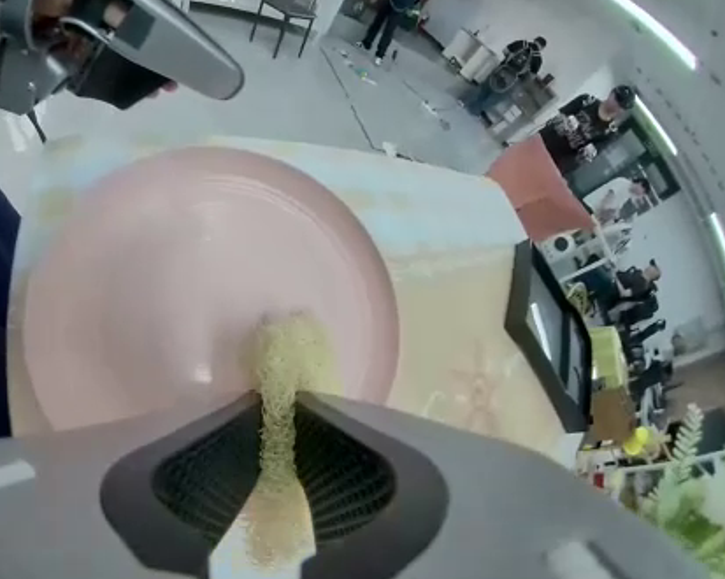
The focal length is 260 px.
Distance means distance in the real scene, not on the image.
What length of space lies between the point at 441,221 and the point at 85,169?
421mm

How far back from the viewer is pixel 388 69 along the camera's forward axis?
2.819 meters

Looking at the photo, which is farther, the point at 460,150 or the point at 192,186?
the point at 460,150

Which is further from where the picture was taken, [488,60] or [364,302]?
[488,60]

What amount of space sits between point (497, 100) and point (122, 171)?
5.235 metres

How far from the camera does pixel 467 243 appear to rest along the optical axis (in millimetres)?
404

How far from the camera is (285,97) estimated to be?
1514 millimetres

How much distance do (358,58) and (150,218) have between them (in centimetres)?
353.7

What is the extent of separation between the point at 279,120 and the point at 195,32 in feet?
5.482

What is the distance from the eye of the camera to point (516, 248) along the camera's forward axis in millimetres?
509

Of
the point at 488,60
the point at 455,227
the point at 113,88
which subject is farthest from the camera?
the point at 488,60

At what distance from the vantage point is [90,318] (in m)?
0.105

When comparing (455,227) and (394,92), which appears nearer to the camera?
(455,227)

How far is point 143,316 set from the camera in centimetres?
13.1

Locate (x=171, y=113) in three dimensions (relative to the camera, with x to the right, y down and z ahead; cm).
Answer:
(-96.7, -95.0, 96.9)

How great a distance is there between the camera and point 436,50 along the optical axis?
4.070 meters

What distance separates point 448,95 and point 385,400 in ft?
16.193

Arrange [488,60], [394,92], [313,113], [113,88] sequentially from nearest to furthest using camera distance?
[113,88] → [313,113] → [394,92] → [488,60]

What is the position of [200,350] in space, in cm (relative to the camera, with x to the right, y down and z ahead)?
(-10.3, 4.3, 15.1)

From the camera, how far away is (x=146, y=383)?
12.3 cm

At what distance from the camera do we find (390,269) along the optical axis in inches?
11.15

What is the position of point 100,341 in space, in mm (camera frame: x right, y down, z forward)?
(-151, 37, 108)

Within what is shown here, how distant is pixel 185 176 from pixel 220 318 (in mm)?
116
